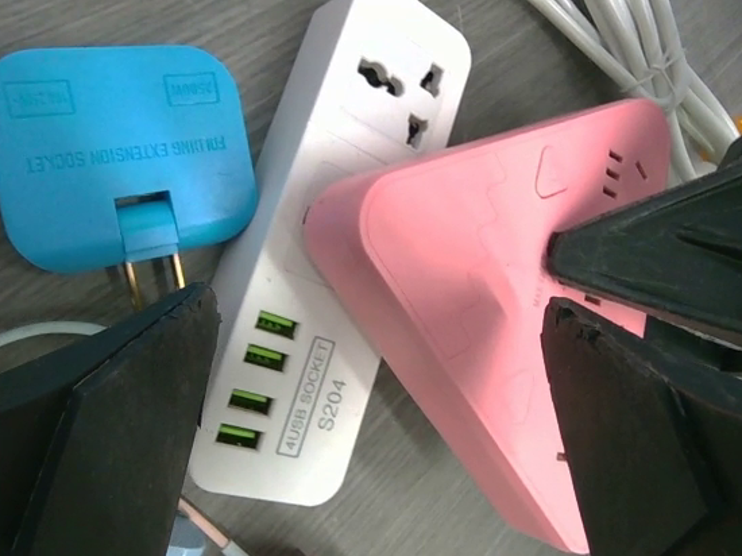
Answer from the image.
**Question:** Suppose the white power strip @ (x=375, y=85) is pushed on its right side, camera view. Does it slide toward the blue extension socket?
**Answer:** yes

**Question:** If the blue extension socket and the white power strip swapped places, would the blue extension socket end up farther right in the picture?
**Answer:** yes

